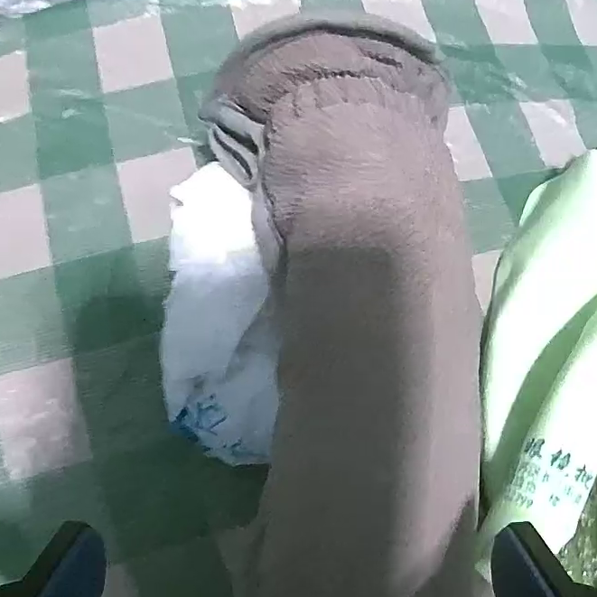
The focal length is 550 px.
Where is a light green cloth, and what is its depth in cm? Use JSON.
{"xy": [578, 346], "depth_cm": 16.9}
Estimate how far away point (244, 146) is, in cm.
15.3
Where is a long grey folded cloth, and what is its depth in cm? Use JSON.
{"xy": [364, 346], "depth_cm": 11.1}
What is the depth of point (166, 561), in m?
0.167
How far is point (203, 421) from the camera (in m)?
0.157
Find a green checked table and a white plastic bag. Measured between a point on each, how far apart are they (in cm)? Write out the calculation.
Green checked table: pixel (10, 310), depth ≈ 17.2 cm
White plastic bag: pixel (214, 328), depth ≈ 15.3 cm
Gap across the image ≈ 7.6 cm
Depth gap = 17.2 − 15.3 = 1.9 cm
Total distance = √(gap across the image² + depth gap²) = √(7.6² + 1.9²) = 7.8 cm
